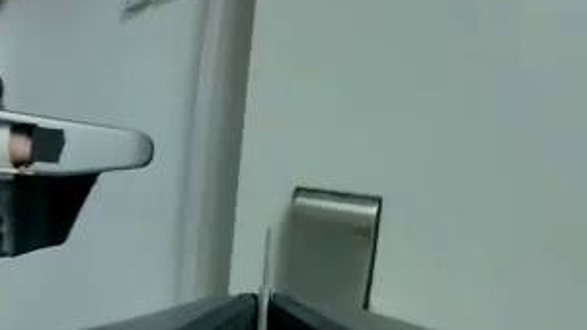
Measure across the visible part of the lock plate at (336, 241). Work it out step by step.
Real span: about 7.2 cm
Edge pixels: (281, 241), (372, 253)
Span in the image = sqrt((372 - 281)^2 + (253 - 241)^2) = 92 px
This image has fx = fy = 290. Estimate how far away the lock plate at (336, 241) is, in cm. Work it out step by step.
Depth = focal length * real span / span in the image = 290 * 7.2 / 92 = 22.7 cm
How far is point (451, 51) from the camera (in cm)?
19.0
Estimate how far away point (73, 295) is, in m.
0.564
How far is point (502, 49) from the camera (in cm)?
17.3
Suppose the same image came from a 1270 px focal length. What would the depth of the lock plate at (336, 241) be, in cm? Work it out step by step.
Depth = focal length * real span / span in the image = 1270 * 7.2 / 92 = 99.4 cm
